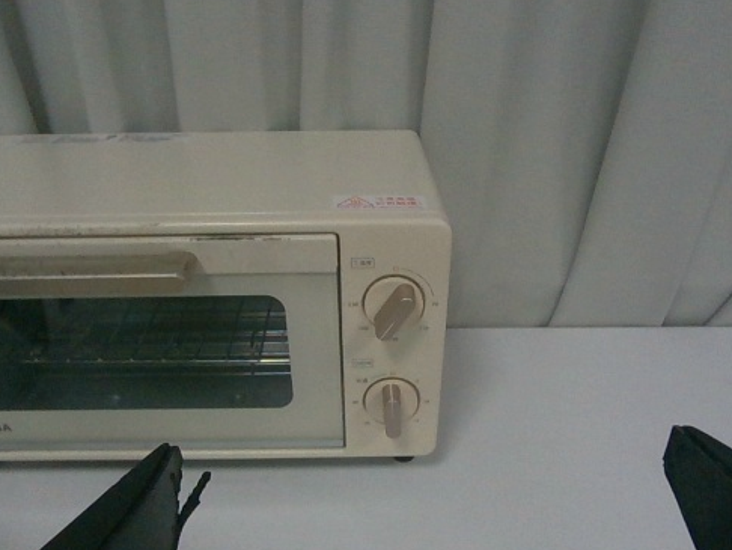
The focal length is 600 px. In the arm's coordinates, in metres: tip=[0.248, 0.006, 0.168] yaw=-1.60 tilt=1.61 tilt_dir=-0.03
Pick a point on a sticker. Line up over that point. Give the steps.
Sticker: at (378, 204)
Going straight down, the gripper lands: below the image
Offset right in the image ≈ 0.007 m
Offset up in the image ≈ 0.259 m
Image right, in the arm's axes = (cos(yaw), sin(yaw)) = (cos(-1.60), sin(-1.60)) = (-0.029, -1.000)
Image up, in the arm's axes = (-sin(yaw), cos(yaw)) = (1.000, -0.029)
Move = offset right * image right + offset up * image up = 0.007 * (-0.029, -1.000) + 0.259 * (1.000, -0.029) = (0.259, -0.015) m
Target = tip + move = (0.248, 0.006) + (0.259, -0.015) = (0.507, -0.009) m
Length of the move = sqrt(0.259^2 + (-0.015)^2) = 0.259 m
Lined up before the move (within 0.02 m)? 0.259 >= 0.02, so no
